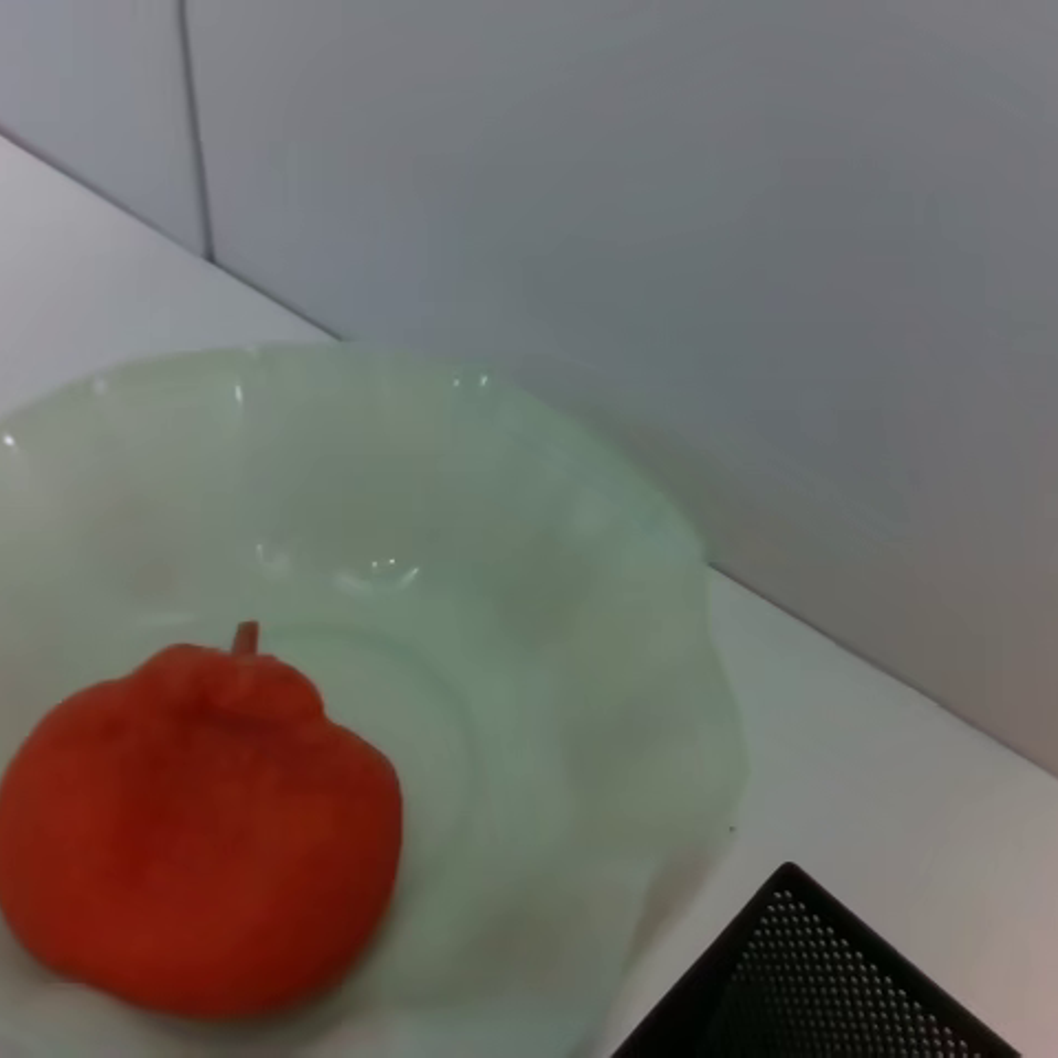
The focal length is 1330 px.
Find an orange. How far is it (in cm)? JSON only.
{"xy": [195, 829], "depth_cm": 28.5}
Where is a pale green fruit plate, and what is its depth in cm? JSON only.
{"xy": [549, 638], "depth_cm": 38.9}
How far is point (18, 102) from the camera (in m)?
0.483
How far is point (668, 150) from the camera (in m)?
0.329
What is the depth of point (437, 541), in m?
0.395
